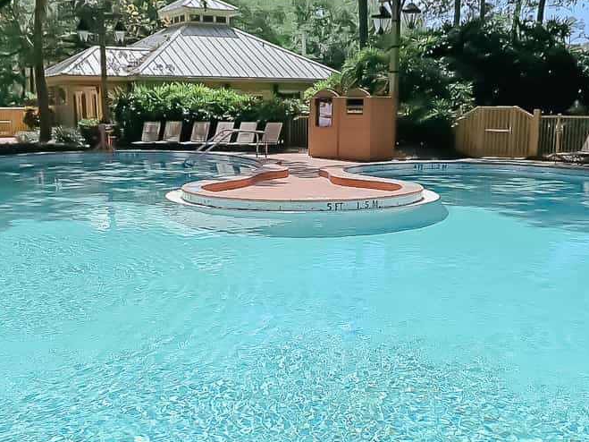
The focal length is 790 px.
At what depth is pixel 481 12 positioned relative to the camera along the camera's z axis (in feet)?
95.2

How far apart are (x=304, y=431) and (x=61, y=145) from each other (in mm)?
20628

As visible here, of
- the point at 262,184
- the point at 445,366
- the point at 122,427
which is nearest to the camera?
the point at 122,427

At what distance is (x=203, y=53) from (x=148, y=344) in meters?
28.1

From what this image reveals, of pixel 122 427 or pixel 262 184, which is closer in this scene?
pixel 122 427

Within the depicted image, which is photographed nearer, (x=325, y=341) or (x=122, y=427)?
(x=122, y=427)

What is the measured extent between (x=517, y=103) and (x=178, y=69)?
1340 cm

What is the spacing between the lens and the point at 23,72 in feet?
133

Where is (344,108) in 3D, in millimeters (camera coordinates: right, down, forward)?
(1245, -2748, 20118)

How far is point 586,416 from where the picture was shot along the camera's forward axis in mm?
4692

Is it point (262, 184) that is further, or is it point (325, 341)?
point (262, 184)

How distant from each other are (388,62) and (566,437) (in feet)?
59.8

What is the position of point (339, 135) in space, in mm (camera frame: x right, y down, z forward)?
(1128, -2113, 20378)

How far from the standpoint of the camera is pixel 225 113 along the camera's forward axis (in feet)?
82.4

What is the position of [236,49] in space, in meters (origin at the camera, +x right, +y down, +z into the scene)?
(-2.45, -7.07, 33.89)

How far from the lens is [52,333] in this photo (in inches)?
246

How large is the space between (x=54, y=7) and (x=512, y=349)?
93.9 feet

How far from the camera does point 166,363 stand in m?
5.54

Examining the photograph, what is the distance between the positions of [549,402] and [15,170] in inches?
653

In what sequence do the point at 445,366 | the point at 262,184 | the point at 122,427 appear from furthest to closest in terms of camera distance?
the point at 262,184 > the point at 445,366 > the point at 122,427

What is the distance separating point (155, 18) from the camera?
124 feet

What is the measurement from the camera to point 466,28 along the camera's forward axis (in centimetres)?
2409

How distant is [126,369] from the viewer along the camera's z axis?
540 cm
